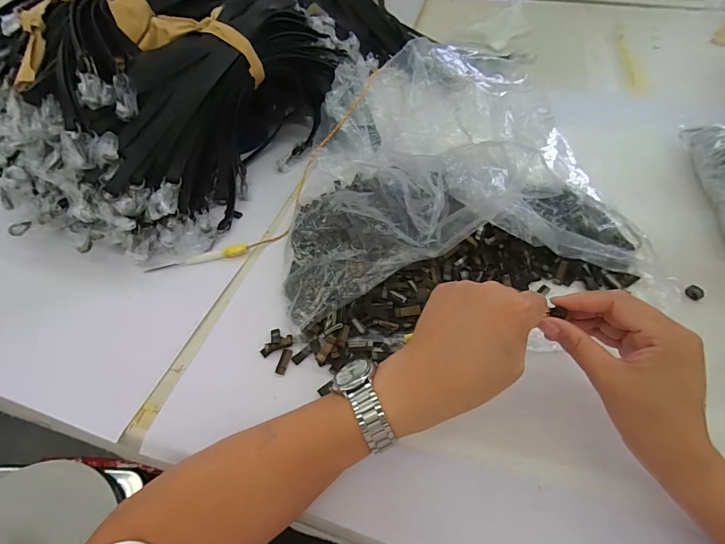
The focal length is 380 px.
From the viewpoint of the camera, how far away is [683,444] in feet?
0.87

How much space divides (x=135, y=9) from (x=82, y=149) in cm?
26.5

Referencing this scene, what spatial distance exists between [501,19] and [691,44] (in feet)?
1.39

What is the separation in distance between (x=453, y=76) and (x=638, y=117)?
382mm

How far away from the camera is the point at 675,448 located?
26.7cm

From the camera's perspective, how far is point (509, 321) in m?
0.28

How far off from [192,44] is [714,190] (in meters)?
0.74

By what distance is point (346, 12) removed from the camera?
89.7cm

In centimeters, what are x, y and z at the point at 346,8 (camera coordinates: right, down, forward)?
(-3.9, -62.6, 91.0)

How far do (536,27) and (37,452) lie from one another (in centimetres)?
181.9

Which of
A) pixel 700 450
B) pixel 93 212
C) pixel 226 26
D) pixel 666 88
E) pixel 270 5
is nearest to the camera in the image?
pixel 700 450

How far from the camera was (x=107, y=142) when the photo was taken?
1.469 ft

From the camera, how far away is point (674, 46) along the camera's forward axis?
83.8 centimetres

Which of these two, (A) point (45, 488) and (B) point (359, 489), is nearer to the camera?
(B) point (359, 489)

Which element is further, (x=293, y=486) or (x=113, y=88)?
(x=113, y=88)

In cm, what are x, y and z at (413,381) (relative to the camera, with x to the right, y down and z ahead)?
(3.8, 8.3, 28.9)

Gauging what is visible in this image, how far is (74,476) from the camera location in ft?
1.90

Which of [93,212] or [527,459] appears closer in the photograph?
[527,459]

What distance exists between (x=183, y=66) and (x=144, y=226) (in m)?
0.22

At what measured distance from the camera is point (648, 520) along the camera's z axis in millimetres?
300

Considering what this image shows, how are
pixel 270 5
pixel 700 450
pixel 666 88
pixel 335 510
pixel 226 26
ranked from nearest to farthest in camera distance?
pixel 700 450, pixel 335 510, pixel 226 26, pixel 270 5, pixel 666 88

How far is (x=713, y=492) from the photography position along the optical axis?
0.852 feet

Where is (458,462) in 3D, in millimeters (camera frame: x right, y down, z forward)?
(88, 173, 348)
